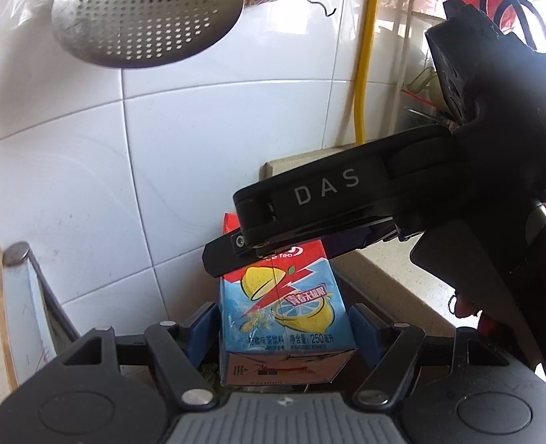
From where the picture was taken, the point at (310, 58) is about 39.7 centimetres away.
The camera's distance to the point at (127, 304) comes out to 41.4 centimetres.
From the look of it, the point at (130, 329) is 44.0 centimetres from the camera.
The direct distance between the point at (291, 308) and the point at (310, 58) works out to 38.9 centimetres.
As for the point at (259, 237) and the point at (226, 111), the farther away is the point at (226, 111).
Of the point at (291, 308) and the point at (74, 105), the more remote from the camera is the point at (74, 105).
